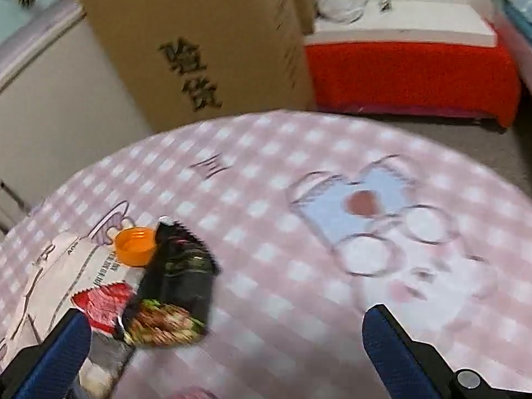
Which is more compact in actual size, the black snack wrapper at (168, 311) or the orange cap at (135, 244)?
the orange cap
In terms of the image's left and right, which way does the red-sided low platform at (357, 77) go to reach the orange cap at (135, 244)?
left
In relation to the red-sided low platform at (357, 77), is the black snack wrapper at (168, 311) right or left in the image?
left
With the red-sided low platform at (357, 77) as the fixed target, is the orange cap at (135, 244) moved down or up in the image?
up
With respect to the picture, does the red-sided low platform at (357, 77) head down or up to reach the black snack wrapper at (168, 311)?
down
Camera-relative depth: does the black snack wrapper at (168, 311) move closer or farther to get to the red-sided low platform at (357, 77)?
farther
